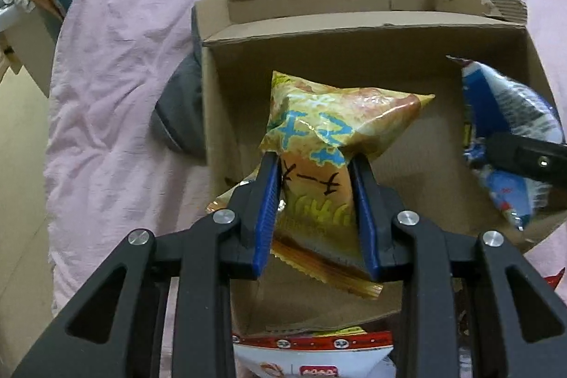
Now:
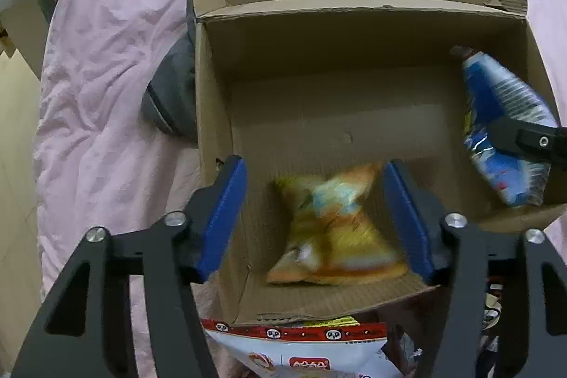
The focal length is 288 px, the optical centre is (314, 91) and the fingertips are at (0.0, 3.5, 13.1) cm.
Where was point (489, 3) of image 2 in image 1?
[489, 14]
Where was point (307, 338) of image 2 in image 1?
[316, 347]
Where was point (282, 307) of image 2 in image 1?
[291, 319]
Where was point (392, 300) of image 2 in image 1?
[398, 310]
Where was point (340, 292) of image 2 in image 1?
[348, 303]
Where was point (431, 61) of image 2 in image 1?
[432, 75]
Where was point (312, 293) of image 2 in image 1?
[320, 305]
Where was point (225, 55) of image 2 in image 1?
[231, 76]
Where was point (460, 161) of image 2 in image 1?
[465, 178]
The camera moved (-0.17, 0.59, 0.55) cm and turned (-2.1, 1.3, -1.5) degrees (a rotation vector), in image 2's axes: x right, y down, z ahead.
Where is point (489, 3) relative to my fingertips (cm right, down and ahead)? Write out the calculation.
In image 1: (489, 14)
Lens distortion: too large to triangulate
Depth by eye ≈ 25.8 cm
Right of the camera ≈ 18.8 cm
Down from the camera ≈ -9.4 cm
Offset = (right, down, depth) − fingertips = (18.8, -9.4, 25.8) − (0.0, 3.5, 13.1) = (18.8, -12.9, 12.7) cm
Would the fingertips close on that exact spot? no
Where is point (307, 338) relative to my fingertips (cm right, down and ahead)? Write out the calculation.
In image 1: (316, 347)
Lens distortion: too large to triangulate
Depth by eye ≈ 10.4 cm
Right of the camera ≈ -0.4 cm
Down from the camera ≈ 12.3 cm
Offset = (right, down, depth) − fingertips = (-0.4, 12.3, 10.4) − (0.0, 3.5, 13.1) = (-0.4, 8.8, -2.7) cm
Would the fingertips close on that exact spot? no
